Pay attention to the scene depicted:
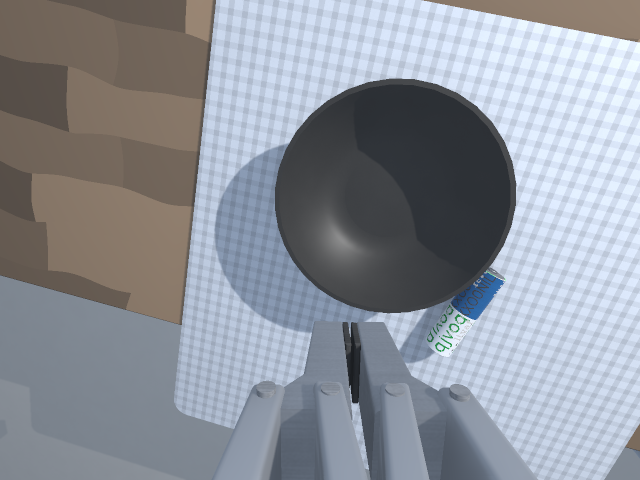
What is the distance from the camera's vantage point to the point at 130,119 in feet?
0.878

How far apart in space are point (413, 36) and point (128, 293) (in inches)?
11.79

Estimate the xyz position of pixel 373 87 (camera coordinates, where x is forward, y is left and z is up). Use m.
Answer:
(0.196, -0.030, 0.084)

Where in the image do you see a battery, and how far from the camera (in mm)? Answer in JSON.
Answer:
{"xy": [463, 313], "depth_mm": 248}

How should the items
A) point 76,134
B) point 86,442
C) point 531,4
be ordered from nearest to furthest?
point 531,4
point 76,134
point 86,442

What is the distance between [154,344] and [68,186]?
3.606ft

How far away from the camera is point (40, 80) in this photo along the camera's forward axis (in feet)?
0.884

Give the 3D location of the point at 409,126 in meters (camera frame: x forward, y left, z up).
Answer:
(0.226, -0.057, 0.072)

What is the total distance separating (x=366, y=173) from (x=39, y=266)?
300mm

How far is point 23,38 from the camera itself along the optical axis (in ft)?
0.861

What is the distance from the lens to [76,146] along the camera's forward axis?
280 millimetres

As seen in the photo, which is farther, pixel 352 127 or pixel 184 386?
pixel 184 386

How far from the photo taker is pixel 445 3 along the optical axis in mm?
218

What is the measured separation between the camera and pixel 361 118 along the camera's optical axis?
0.223 meters

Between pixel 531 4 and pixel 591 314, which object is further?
pixel 591 314

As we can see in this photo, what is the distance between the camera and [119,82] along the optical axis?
0.261 metres

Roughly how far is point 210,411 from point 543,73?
0.373m

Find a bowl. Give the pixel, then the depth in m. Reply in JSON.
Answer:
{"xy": [395, 195], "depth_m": 0.248}

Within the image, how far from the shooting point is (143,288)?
30.9 centimetres
